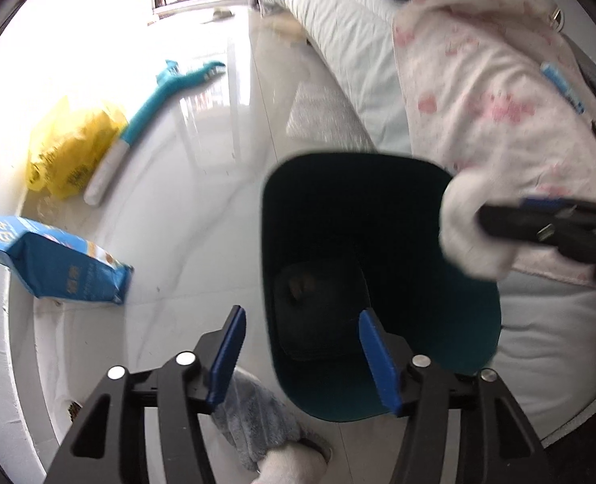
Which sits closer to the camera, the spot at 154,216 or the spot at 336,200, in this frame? The nearer one is the spot at 336,200.
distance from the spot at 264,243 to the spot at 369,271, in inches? My estimate is 12.3 inches.
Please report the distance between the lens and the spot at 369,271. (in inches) Approximately 17.5 inches.
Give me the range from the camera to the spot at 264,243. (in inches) About 7.0 inches.
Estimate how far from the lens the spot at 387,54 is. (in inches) I'd estimate 10.7 inches.
